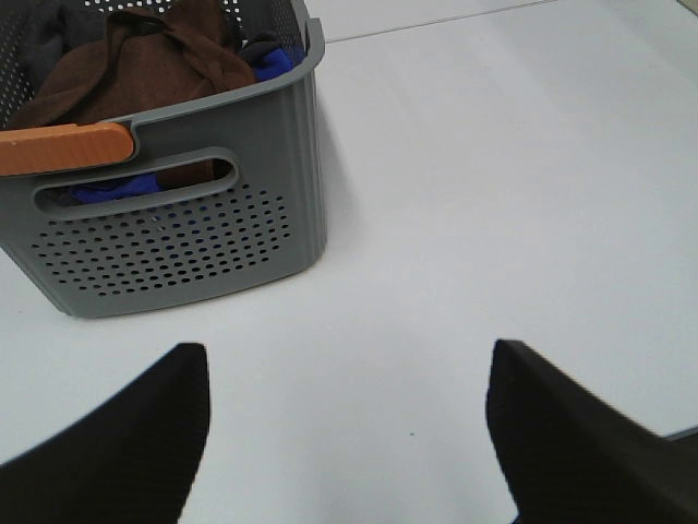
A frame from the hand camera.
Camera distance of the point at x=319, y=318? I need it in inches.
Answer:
17.0in
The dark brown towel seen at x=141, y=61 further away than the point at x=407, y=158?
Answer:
no
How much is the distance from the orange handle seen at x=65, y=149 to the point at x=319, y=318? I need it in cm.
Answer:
22.1cm
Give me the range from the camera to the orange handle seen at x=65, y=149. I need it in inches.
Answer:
11.4in
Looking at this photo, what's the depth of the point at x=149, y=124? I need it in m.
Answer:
0.296m
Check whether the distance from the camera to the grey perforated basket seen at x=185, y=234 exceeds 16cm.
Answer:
yes
